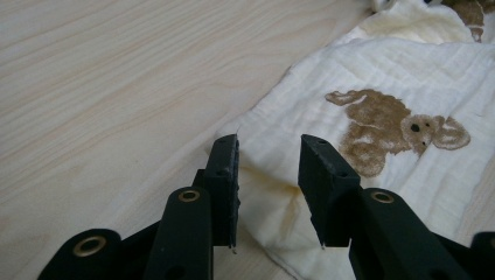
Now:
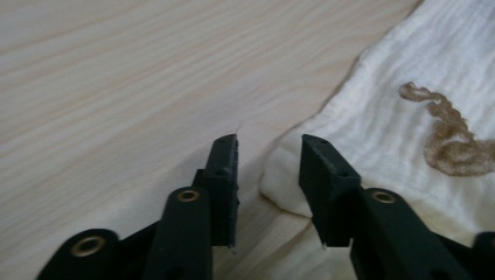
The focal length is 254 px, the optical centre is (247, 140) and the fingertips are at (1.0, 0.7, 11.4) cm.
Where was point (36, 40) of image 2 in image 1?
[38, 32]
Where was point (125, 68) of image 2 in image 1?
[108, 49]
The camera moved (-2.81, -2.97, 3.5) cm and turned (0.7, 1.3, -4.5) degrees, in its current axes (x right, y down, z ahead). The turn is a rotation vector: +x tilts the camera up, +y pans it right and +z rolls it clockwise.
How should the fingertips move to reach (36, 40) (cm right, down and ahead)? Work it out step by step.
Same point in image 1: (38, 32)
Lens distortion: small
Corrected for the turn = (38, 32) rotated by (-0.7, -1.3, 4.5) degrees = (39, 17)
Disparity in y = 17 - 40 = -23 px
Pixels from centre = 17 - 140 = -123 px
Depth = (focal length · move down - pixels from centre · move ahead) / disparity = (254 · (-2.97) - (-123) · 3.5) / (-23) = (-754.38 - (-430.5)) / (-23) = -323.88 / (-23) = 14.1 cm
Right of the camera = (x - centre x) · depth / focal length = (36 - 247) · 14.1 / 254 = -11.7 cm
Down from the camera = (y - centre y) · depth / focal length = (40 - 140) · 14.1 / 254 = -5.6 cm
Offset = (right, down, depth) - fingertips = (-11.7, -5.6, 14.1) - (1.0, 0.7, 11.4) = (-12.7, -6.3, 2.7) cm
If I closed now, would that point be between the fingertips? no
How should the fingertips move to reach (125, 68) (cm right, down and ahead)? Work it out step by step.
Same point in image 1: (108, 49)
Lens distortion: small
Corrected for the turn = (108, 49) rotated by (-0.7, -1.3, 4.5) degrees = (109, 40)
Disparity in y = 40 - 68 = -28 px
Pixels from centre = 40 - 140 = -100 px
Depth = (focal length · move down - pixels from centre · move ahead) / disparity = (254 · (-2.97) - (-100) · 3.5) / (-28) = (-754.38 - (-350)) / (-28) = -404.38 / (-28) = 14.4 cm
Right of the camera = (x - centre x) · depth / focal length = (125 - 247) · 14.4 / 254 = -6.9 cm
Down from the camera = (y - centre y) · depth / focal length = (68 - 140) · 14.4 / 254 = -4.1 cm
Offset = (right, down, depth) - fingertips = (-6.9, -4.1, 14.4) - (1.0, 0.7, 11.4) = (-7.9, -4.8, 3.0) cm
If I closed now, would that point be between the fingertips? no
